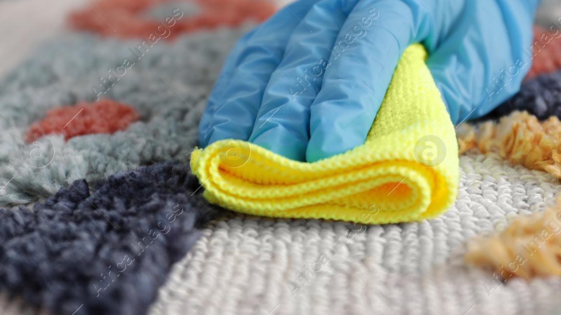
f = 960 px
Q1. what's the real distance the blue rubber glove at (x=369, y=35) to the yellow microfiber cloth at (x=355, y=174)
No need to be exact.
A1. 71 mm

